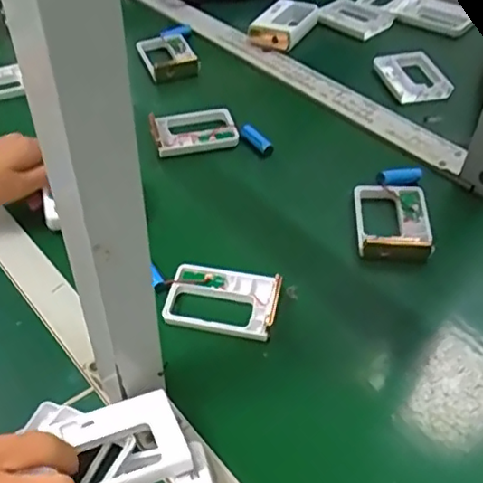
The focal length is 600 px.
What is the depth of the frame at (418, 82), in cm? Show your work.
Edges: (373, 60), (453, 90)
Actual size ≈ 10.7 cm
Apparent size = √((453 - 373)² + (90 - 60)²) = 85 px
Depth = focal length · actual size / apparent size = 600 · 10.7 / 85 = 75.5 cm
